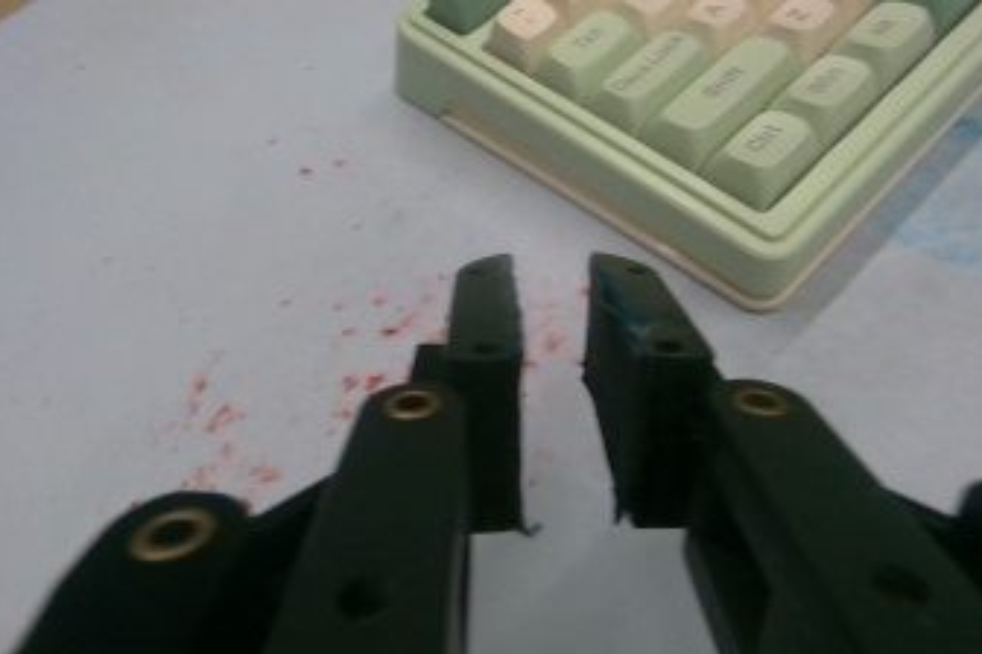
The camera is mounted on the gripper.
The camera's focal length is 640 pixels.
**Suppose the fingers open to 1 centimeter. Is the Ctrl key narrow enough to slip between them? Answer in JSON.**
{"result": false}

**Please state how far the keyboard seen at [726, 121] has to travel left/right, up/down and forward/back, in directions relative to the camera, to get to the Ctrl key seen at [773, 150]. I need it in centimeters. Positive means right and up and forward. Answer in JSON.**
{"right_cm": 0.8, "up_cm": -0.9, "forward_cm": -0.8}

